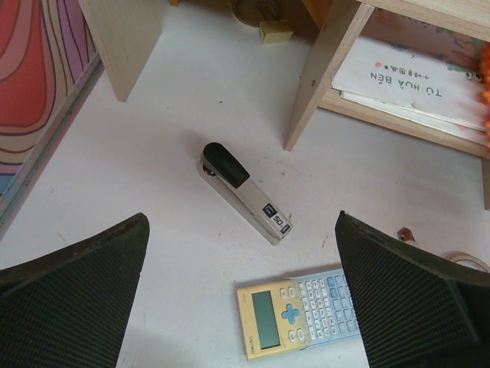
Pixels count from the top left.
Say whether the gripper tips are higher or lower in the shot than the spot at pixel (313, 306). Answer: Higher
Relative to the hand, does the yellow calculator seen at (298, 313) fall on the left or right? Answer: Right
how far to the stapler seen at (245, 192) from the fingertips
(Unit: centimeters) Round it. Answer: About 21 centimeters
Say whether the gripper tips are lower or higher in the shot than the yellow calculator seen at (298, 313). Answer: Higher
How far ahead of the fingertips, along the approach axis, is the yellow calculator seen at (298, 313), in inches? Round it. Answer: About 1 inch
